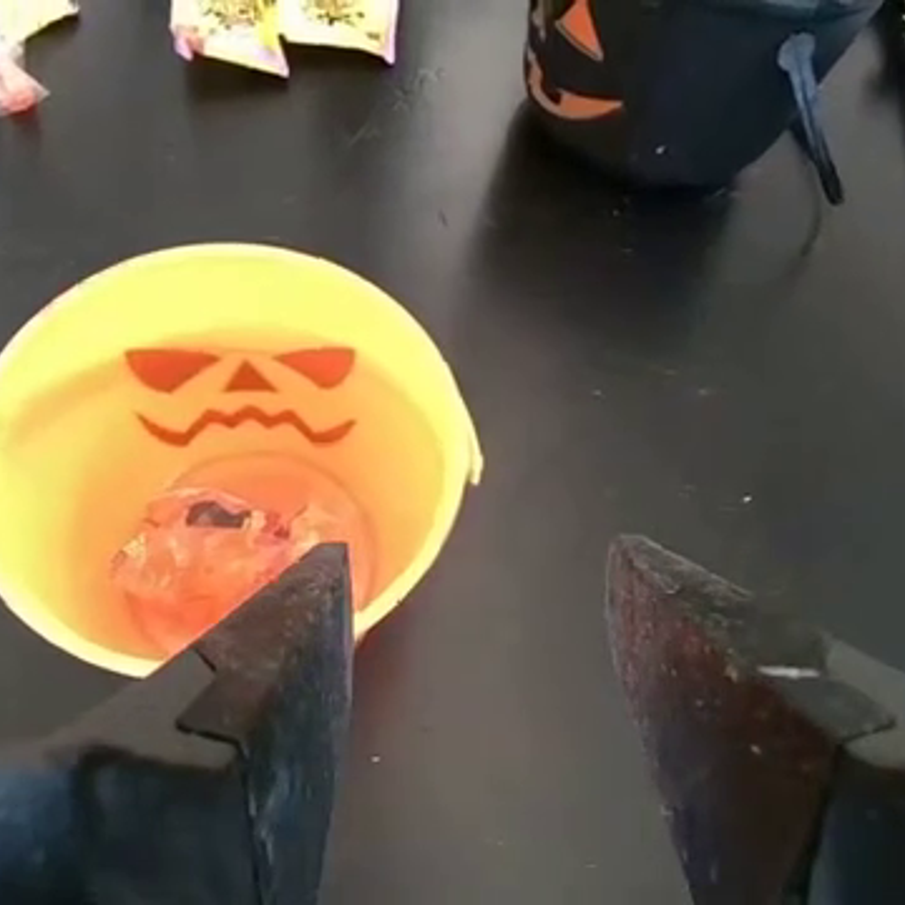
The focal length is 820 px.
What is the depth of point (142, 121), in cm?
46.1
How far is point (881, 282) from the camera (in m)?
0.440
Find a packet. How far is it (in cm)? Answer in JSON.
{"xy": [235, 46], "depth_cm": 47.1}
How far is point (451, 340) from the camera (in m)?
0.403
